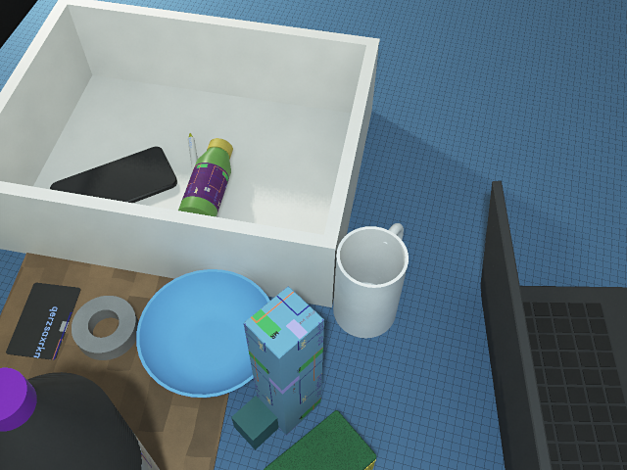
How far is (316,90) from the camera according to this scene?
0.87m

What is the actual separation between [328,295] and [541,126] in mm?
388

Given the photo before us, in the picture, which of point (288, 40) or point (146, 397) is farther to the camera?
point (288, 40)

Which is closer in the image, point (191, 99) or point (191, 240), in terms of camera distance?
point (191, 240)

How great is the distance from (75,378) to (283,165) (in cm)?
46.1

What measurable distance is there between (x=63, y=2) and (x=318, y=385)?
0.57 metres

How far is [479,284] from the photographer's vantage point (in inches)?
29.85

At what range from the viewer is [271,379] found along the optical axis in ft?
1.85

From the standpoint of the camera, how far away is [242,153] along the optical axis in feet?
2.81

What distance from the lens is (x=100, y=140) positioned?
86.8 centimetres

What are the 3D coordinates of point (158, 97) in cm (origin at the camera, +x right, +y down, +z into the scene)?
(-20.8, -18.5, 91.0)

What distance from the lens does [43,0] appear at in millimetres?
1025

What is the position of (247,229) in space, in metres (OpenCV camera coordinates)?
(-0.064, -0.005, 0.653)

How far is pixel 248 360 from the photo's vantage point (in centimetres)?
69.5

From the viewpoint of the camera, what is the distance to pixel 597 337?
709 millimetres

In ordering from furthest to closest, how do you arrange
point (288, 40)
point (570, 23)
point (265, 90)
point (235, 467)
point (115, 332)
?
point (570, 23)
point (265, 90)
point (288, 40)
point (115, 332)
point (235, 467)

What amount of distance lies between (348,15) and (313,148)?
0.27 meters
